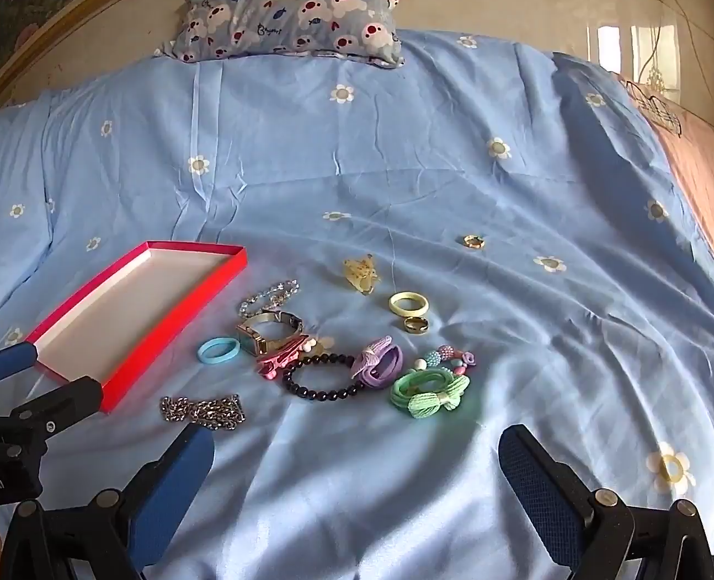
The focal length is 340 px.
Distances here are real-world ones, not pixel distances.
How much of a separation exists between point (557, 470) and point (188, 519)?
0.192 m

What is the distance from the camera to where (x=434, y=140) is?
0.588 m

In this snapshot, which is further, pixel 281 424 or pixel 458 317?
pixel 458 317

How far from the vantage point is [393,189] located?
57.6 cm

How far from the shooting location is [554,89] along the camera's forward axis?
22.54 inches

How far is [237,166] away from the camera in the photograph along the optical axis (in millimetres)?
625

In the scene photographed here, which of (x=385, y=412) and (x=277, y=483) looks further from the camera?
(x=385, y=412)

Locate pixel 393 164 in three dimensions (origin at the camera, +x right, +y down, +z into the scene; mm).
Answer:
(66, -233, 596)

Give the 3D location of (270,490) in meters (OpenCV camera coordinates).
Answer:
(-0.050, 0.115, 0.167)

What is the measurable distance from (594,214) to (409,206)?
13.35 inches

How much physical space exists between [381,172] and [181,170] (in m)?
0.407

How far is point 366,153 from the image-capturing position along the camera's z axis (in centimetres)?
60.8

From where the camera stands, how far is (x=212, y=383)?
0.257 meters

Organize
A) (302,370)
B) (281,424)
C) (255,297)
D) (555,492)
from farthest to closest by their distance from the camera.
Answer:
(255,297) > (302,370) > (281,424) > (555,492)

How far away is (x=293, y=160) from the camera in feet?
2.047

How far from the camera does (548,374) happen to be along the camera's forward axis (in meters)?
0.230

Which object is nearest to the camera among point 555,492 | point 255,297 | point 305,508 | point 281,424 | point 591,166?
point 555,492

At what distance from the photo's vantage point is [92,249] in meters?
0.600

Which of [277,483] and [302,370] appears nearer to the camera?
[277,483]

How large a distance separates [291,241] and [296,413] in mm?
286

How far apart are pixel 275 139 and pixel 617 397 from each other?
2.234 feet

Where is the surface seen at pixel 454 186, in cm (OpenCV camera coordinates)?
(16.9, -18.5, 56.0)

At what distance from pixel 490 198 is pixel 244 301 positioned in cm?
43.0
